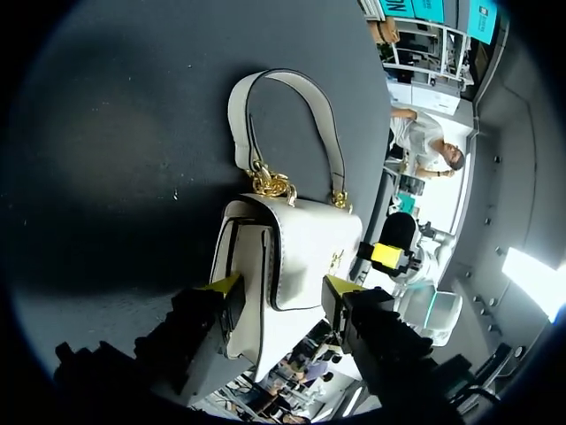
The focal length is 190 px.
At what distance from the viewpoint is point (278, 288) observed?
3.60 inches

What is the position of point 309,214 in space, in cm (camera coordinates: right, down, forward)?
(1.8, 0.3, 12.6)

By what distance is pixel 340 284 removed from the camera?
96 mm

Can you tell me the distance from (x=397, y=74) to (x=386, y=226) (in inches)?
152.08

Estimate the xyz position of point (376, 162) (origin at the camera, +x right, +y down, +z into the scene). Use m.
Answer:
(0.271, -0.139, 0.482)

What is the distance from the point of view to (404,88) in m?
2.617

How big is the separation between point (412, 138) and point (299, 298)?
1.763 m

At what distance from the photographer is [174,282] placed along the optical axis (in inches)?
3.74

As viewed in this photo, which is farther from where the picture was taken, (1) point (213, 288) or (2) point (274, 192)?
(2) point (274, 192)

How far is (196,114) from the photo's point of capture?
0.079 metres

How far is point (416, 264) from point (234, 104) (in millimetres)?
303

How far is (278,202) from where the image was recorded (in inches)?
4.32

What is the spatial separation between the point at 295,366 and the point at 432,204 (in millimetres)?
4751

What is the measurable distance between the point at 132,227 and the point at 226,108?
0.263 ft

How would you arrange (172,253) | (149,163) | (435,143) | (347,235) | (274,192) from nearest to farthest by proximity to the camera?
(149,163), (172,253), (274,192), (347,235), (435,143)

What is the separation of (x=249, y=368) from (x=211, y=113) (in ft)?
1.142

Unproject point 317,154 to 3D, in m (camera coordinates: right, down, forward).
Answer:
(0.036, -0.058, 0.186)

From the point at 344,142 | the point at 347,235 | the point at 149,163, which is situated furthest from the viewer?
the point at 344,142

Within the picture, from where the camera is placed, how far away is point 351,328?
0.214ft

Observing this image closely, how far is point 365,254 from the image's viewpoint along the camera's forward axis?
0.241 m

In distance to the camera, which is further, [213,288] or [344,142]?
[344,142]

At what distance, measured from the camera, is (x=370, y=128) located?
13.75 inches

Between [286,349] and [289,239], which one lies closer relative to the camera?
[289,239]
